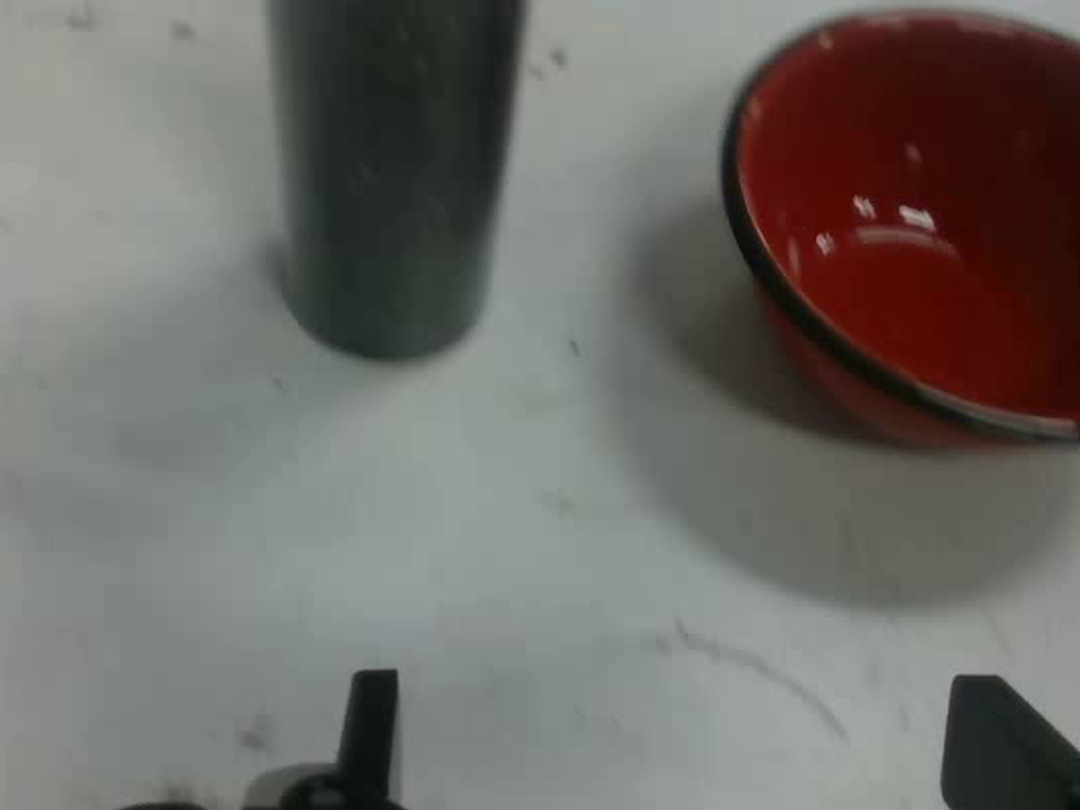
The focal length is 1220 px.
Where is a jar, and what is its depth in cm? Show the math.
Position in the image: (396, 171)
Opposite edges: (283, 181), (502, 181)
Apparent size = 502 - 283 = 219 px
Physical size ≈ 5.8 cm
Depth = focal length · physical size / apparent size = 1220 · 5.8 / 219 = 32.3 cm
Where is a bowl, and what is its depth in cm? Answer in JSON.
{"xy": [928, 224], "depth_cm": 40.6}
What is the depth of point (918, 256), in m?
0.40
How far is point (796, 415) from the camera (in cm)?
37.4
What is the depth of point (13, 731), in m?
0.31
